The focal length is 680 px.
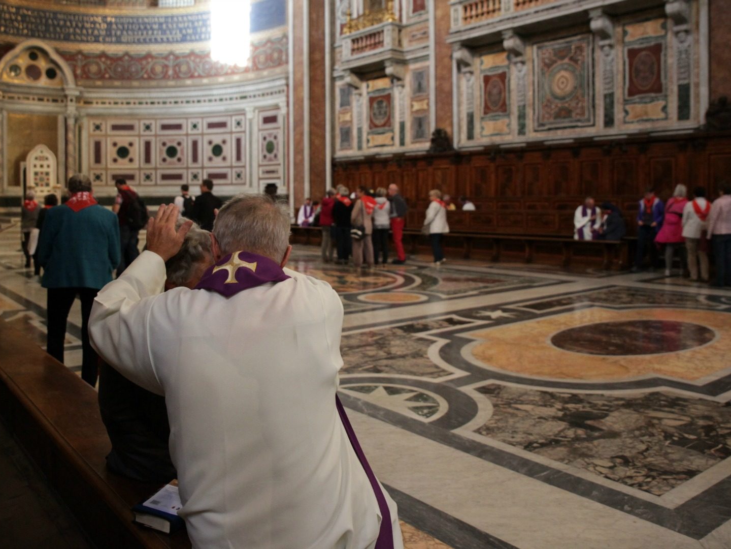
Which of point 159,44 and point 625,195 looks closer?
point 625,195

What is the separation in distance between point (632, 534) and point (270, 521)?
6.20ft

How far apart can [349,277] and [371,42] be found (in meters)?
9.61

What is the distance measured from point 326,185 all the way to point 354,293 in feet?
37.5

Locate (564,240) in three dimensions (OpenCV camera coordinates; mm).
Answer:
(3835, -663, 13439)

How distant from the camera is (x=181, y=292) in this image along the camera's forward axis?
1.64 metres

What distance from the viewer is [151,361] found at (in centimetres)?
163

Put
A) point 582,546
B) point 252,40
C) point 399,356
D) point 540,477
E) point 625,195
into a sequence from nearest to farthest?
point 582,546 < point 540,477 < point 399,356 < point 625,195 < point 252,40

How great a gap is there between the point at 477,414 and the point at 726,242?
7.78 meters

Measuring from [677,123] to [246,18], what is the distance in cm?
1515

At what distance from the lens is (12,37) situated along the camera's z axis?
74.5ft

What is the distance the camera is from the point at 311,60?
68.7ft

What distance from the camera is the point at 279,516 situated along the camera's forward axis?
1.56 metres

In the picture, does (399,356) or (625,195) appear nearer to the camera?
(399,356)

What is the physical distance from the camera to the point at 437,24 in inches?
683

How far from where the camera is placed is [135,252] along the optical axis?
10070 millimetres

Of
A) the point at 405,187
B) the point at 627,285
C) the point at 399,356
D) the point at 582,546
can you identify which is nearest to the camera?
the point at 582,546

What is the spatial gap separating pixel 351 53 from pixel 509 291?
37.9 ft

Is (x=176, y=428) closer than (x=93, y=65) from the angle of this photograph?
Yes

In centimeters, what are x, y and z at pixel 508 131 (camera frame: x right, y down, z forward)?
(336, -337, 1631)

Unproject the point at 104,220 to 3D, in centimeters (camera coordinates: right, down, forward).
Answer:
(-192, -40, 490)

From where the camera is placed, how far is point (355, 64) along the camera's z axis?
18985 mm

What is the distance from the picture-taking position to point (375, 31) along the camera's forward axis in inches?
730
